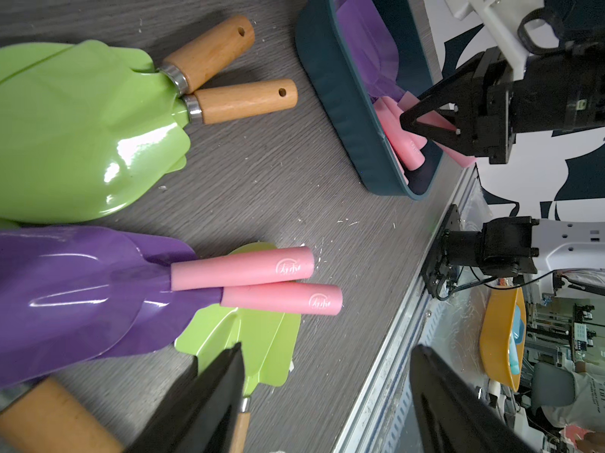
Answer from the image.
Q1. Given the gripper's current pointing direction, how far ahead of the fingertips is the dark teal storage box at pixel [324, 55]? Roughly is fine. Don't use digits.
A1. Two hundred eleven millimetres.

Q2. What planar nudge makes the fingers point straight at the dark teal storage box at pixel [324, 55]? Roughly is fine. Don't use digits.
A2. Two millimetres to the right, one hundred eight millimetres up.

